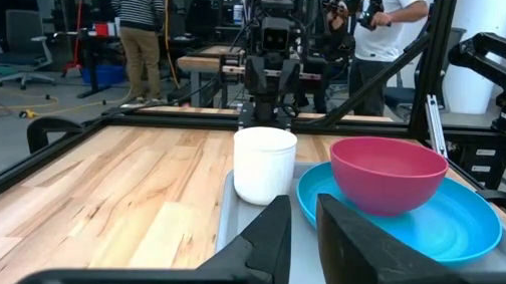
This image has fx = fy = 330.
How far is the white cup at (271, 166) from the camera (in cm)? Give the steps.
Real size ≈ 8.1 cm
Edges: (234, 166), (293, 166)
Apparent size = 293 − 234 = 59 px
Distance = focal length × real size ÷ apparent size = 330 × 8.1 ÷ 59 = 45.3 cm
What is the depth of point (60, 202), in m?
0.443
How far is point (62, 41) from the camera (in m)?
4.305
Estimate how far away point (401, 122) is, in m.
0.840
